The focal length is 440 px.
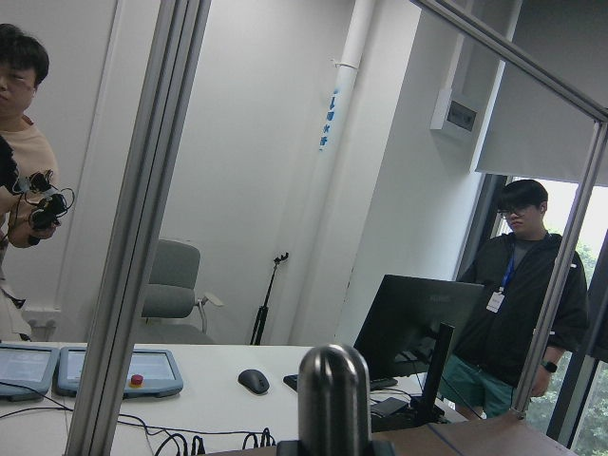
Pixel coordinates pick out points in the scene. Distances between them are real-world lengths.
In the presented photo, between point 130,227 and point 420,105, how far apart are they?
2.29 m

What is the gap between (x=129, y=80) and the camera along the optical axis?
2.37 m

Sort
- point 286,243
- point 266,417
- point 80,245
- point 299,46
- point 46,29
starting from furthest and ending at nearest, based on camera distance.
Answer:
point 286,243 → point 299,46 → point 80,245 → point 46,29 → point 266,417

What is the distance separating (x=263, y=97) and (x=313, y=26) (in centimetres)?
58.1

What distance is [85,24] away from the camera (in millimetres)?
2215

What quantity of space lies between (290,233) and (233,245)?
40.5 centimetres

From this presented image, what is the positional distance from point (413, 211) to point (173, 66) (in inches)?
90.72

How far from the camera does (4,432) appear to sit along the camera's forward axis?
86.4 cm

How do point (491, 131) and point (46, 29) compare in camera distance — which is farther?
point (491, 131)

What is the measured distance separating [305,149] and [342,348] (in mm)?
2917

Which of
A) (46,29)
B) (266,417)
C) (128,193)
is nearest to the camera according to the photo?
(128,193)

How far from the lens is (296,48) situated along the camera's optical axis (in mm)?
2819

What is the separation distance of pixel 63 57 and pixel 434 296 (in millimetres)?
2112

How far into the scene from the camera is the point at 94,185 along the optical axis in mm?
2391

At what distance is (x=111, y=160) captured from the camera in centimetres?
240.8

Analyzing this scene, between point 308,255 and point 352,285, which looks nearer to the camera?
point 352,285

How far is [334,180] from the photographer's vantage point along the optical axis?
9.200ft

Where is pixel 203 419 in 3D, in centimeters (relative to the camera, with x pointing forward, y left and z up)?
(108.5, 24.8, -46.4)

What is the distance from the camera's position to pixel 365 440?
0.468 ft

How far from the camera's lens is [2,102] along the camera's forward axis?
1.32 metres

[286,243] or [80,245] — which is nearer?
[80,245]

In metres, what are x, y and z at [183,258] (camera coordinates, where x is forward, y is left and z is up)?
(2.544, 0.695, -0.163)

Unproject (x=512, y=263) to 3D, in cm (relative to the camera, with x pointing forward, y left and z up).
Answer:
(201.0, -94.6, -15.1)
